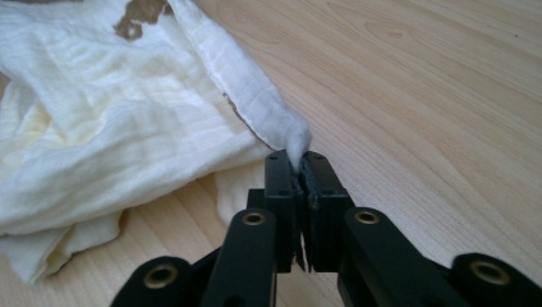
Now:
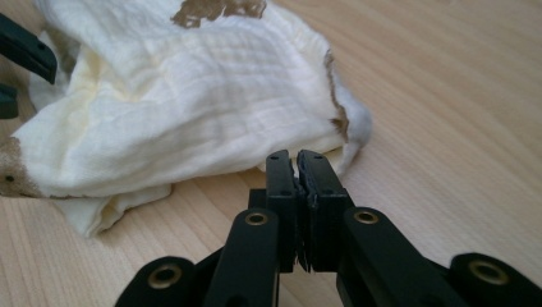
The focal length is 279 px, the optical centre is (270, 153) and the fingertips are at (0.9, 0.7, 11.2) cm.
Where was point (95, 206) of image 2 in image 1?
[40, 254]
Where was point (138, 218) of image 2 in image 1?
[90, 261]
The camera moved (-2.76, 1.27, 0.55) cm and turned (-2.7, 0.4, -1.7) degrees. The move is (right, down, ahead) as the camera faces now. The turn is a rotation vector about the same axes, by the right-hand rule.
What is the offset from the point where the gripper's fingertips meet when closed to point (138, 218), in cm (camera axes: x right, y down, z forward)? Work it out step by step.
Same point in image 1: (90, 261)
Lens distortion: small
Without the rotation = (90, 261) rotated by (2.7, -0.4, 1.7) degrees = (87, 241)
Disparity in x = 87 - 138 = -51 px
Pixels from centre = 87 - 270 = -183 px
Depth = (focal length · move right - pixels from centre · move ahead) / disparity = (279 · (-2.76) - (-183) · 0.55) / (-51) = (-770.04 - (-100.65)) / (-51) = -669.39 / (-51) = 13.1 cm
Right of the camera = (x - centre x) · depth / focal length = (138 - 270) · 13.1 / 279 = -6.2 cm
Down from the camera = (y - centre y) · depth / focal length = (218 - 153) · 13.1 / 279 = 3.1 cm
From the fingertips = (right, down, depth) - fingertips = (-6.2, 3.1, 13.1) - (0.9, 0.7, 11.2) = (-7.1, 2.4, 1.9) cm
Between the fingers? no
